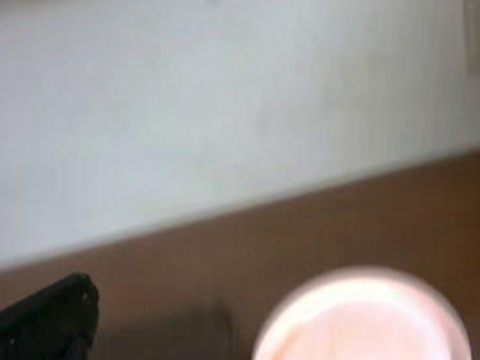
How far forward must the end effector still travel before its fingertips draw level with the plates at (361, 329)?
23.9 centimeters.
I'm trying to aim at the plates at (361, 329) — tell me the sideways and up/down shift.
Right 6.2 centimeters / down 27.9 centimeters.
